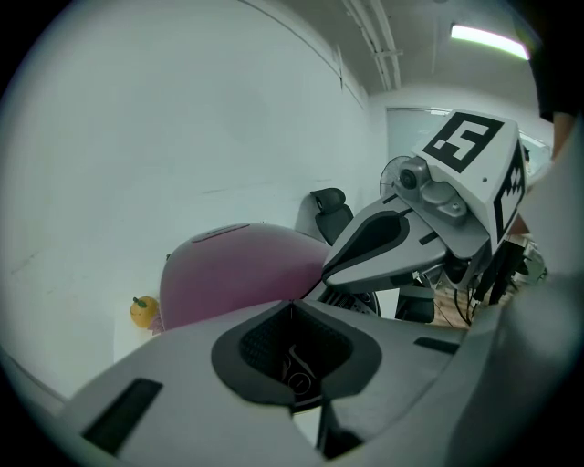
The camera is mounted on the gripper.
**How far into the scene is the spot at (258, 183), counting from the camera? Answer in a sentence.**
In this image, the depth of the spot at (258, 183) is roughly 58.1 cm.

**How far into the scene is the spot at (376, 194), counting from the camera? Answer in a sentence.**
In this image, the depth of the spot at (376, 194) is roughly 238.8 cm.

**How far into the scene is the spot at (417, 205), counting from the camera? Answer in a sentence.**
In this image, the depth of the spot at (417, 205) is roughly 9.5 cm.

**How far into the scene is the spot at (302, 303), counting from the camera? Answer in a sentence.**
In this image, the depth of the spot at (302, 303) is roughly 10.3 cm.

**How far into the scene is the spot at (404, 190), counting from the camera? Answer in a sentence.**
In this image, the depth of the spot at (404, 190) is roughly 10.2 cm.

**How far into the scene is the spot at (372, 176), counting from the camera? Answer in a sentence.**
In this image, the depth of the spot at (372, 176) is roughly 220.6 cm.

